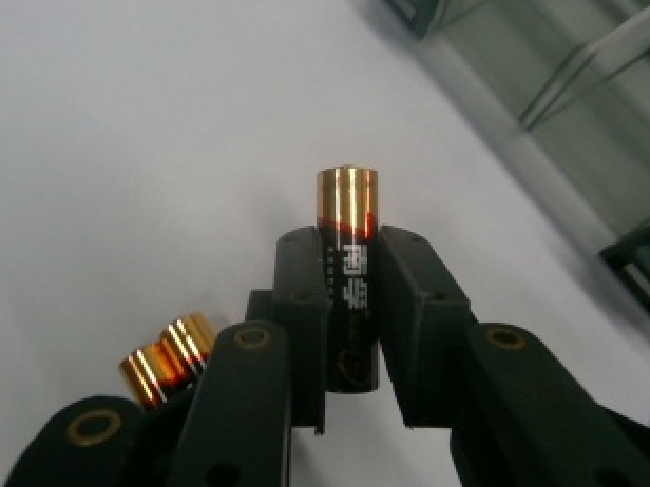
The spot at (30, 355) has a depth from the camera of 14cm.
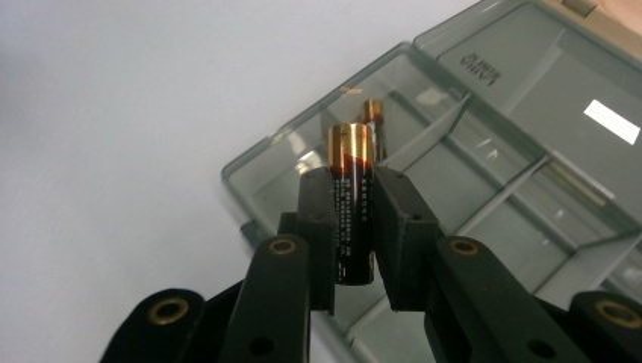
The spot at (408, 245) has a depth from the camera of 7cm.
